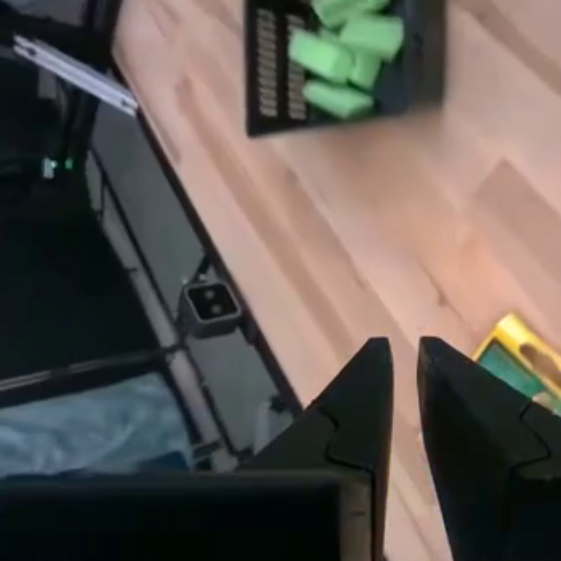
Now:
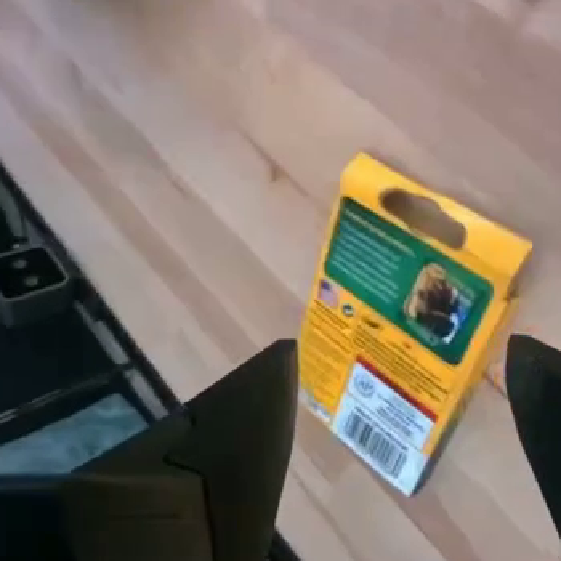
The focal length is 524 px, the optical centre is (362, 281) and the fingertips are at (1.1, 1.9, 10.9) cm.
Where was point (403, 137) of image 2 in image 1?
[541, 315]
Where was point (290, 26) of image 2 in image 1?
[479, 223]
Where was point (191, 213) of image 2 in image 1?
[364, 301]
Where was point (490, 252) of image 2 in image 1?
out of view
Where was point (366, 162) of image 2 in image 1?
[514, 322]
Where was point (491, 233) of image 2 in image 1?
out of view
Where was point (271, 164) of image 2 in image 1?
[440, 294]
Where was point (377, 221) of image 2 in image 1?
[513, 358]
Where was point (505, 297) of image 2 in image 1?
out of view
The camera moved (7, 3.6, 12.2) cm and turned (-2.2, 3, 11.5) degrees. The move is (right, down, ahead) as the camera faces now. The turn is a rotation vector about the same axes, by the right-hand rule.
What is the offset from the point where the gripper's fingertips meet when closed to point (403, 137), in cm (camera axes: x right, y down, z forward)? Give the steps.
Match in image 1: (541, 315)
Lens distortion: small
Corrected for the turn = (541, 315) rotated by (2.2, -3, -11.5) degrees = (512, 262)
Shift in y = 262 - 137 = 125 px
Pixels from centre = 262 - 281 = -19 px
Depth = (focal length · move down - pixels from centre · move ahead) / shift = (524 · 3.6 - (-19) · 12.2) / 125 = (1886.4 - (-231.8)) / 125 = 2118.2 / 125 = 16.9 cm
Right of the camera = (x - centre x) · depth / focal length = (403 - 362) · 16.9 / 524 = 1.3 cm
Down from the camera = (y - centre y) · depth / focal length = (137 - 281) · 16.9 / 524 = -4.6 cm
Offset = (right, down, depth) - fingertips = (1.3, -4.6, 16.9) - (1.1, 1.9, 10.9) = (0.2, -6.5, 6.0) cm
Is that point where the fingertips would close? no
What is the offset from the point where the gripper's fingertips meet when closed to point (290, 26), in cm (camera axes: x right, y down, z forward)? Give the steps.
Match in image 1: (479, 223)
Lens distortion: small
Corrected for the turn = (479, 223) rotated by (2.2, -3, -11.5) degrees = (435, 184)
Shift in y = 184 - 26 = 158 px
Pixels from centre = 184 - 281 = -97 px
Depth = (focal length · move down - pixels from centre · move ahead) / shift = (524 · 3.6 - (-97) · 12.2) / 158 = (1886.4 - (-1183.4)) / 158 = 3069.8 / 158 = 19.4 cm
Right of the camera = (x - centre x) · depth / focal length = (290 - 362) · 19.4 / 524 = -2.7 cm
Down from the camera = (y - centre y) · depth / focal length = (26 - 281) · 19.4 / 524 = -9.4 cm
Offset = (right, down, depth) - fingertips = (-2.7, -9.4, 19.4) - (1.1, 1.9, 10.9) = (-3.8, -11.3, 8.5) cm
Is that point where the fingertips would close? no
